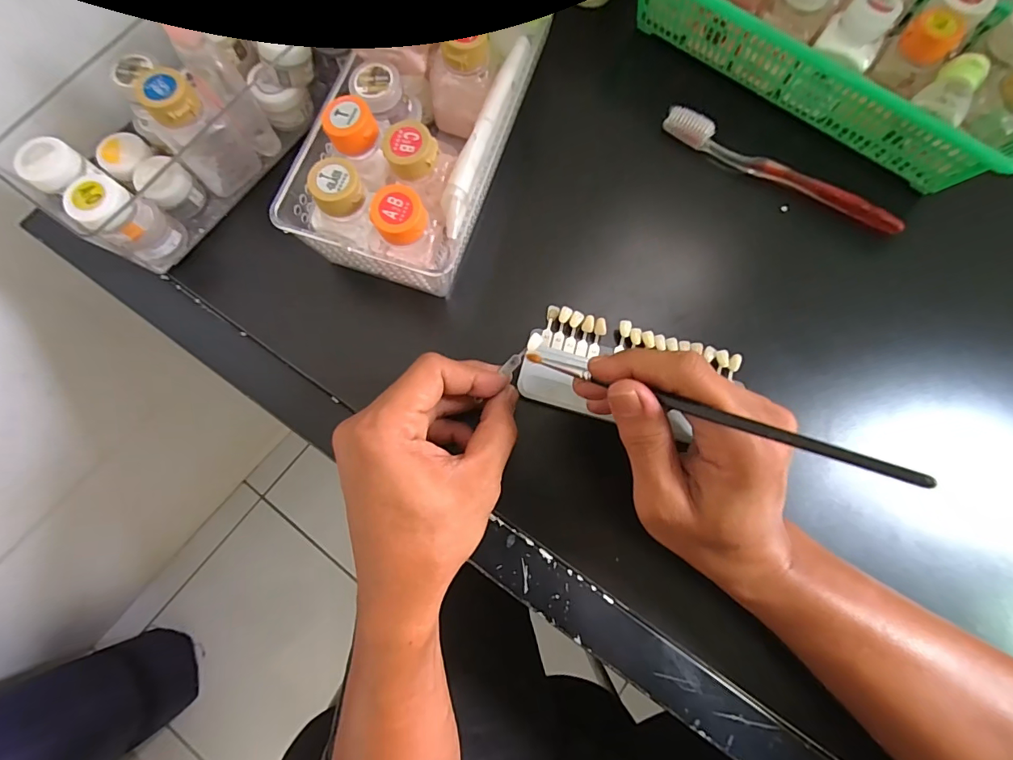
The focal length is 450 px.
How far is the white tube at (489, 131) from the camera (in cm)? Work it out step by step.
Edges: (533, 45), (446, 233)
True span across the line of sight: about 13.1 cm
Span in pixels = sqrt((533 - 446)^2 + (233 - 45)^2) = 207 px
Distance = focal length * true span / span in pixels = 450 * 13.1 / 207 = 28.5 cm
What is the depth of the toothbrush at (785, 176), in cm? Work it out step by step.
Edges: (666, 115), (899, 233)
True span across the line of sight: about 19.6 cm
Span in pixels = sqrt((899 - 666)^2 + (233 - 115)^2) = 261 px
Distance = focal length * true span / span in pixels = 450 * 19.6 / 261 = 33.8 cm
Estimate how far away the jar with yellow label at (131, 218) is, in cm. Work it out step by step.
Edges: (68, 186), (175, 252)
True span across the line of sight: about 8.0 cm
Span in pixels = sqrt((175 - 68)^2 + (252 - 186)^2) = 126 px
Distance = focal length * true span / span in pixels = 450 * 8.0 / 126 = 28.6 cm
